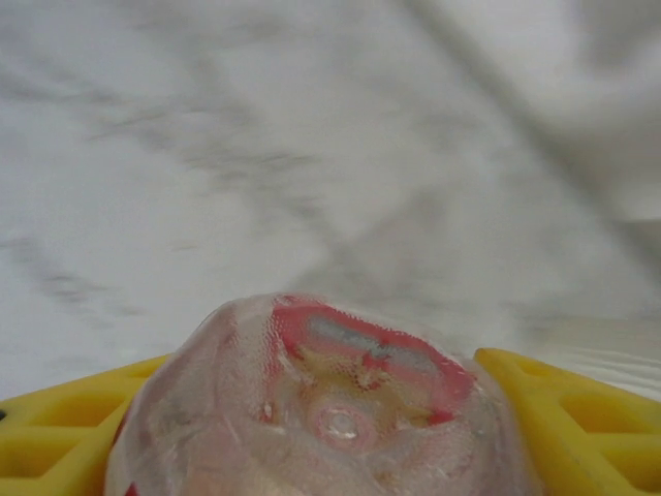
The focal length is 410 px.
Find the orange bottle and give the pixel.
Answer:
(331, 403)

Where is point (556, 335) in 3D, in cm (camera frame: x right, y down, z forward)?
(23.8, 9.3, 42.1)

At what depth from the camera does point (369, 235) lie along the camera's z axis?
0.34 meters

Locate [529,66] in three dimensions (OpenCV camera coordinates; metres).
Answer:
(0.200, -0.179, 0.399)

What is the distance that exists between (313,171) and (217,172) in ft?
0.24

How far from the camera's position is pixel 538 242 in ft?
1.46

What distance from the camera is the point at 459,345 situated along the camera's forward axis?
1.266ft

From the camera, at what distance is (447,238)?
0.38 metres

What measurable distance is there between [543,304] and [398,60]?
30.4 centimetres

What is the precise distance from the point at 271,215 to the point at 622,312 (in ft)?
1.61

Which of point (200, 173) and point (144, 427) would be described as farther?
point (200, 173)

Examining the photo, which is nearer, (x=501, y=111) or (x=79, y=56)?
(x=79, y=56)

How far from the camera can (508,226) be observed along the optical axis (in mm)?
422

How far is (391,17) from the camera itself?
35.6 cm

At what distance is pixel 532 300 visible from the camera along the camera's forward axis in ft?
1.44

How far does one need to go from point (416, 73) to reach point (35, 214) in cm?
31.7

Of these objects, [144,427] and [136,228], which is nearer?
[144,427]

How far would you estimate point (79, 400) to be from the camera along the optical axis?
0.07 metres
